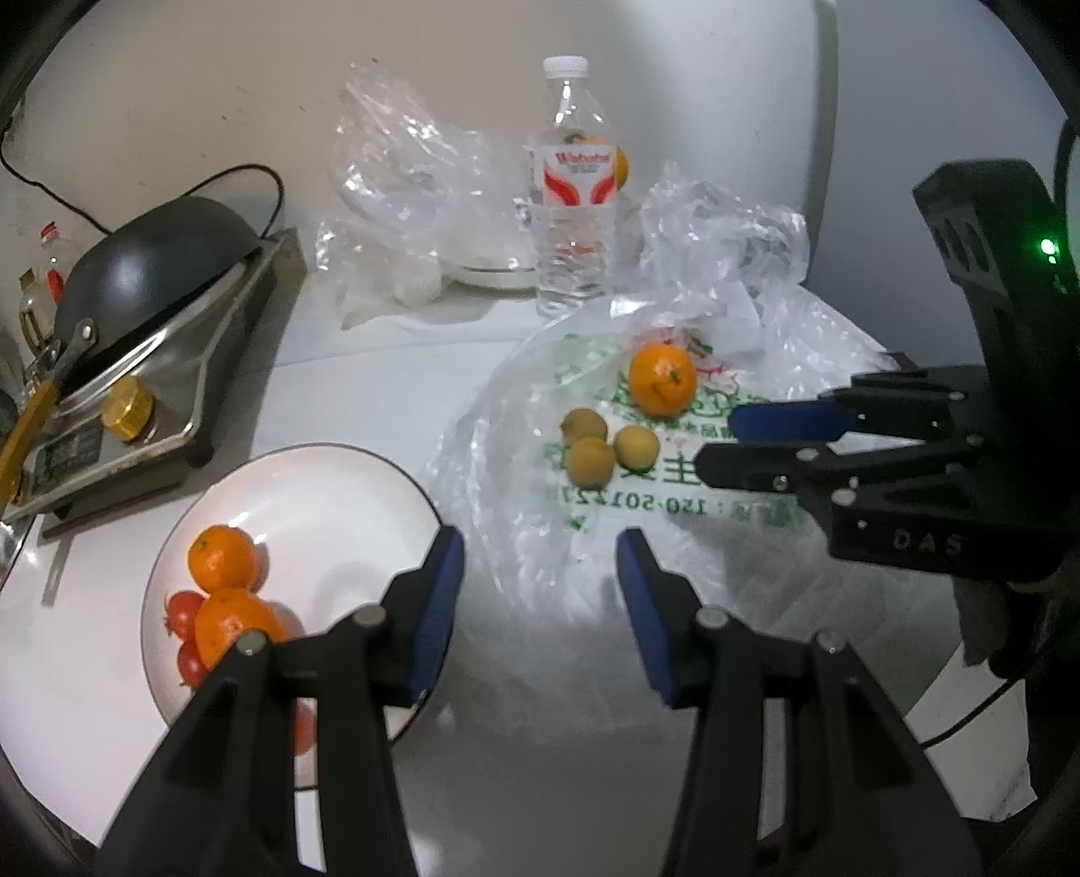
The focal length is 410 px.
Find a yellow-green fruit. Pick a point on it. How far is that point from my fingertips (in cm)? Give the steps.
Where the fingertips would meet: at (535, 544), depth: about 13.1 cm
Yellow-green fruit: at (590, 458), depth: about 20.6 cm
Forward = object depth - fingertip depth = 20.6 - 13.1 = 7.5 cm
Right of the fingertips: about 2.8 cm
Down from the fingertips: about -2.4 cm
Straight-line distance = sqrt(forward^2 + right^2 + down^2) = sqrt(7.5^2 + 2.8^2 + (-2.4)^2) = 8.4 cm
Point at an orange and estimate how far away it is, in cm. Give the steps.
Pixel: (661, 378)
Opposite edges: (662, 343), (662, 417)
Apparent span = 417 - 343 = 74 px
True span: about 4.6 cm
Depth = focal length * true span / apparent span = 410 * 4.6 / 74 = 25.5 cm
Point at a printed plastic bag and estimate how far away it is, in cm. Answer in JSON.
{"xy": [545, 656], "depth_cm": 15.4}
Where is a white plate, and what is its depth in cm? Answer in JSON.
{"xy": [335, 516], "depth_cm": 19.7}
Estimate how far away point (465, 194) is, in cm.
26.8
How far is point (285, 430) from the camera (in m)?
0.263
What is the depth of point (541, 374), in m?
0.246
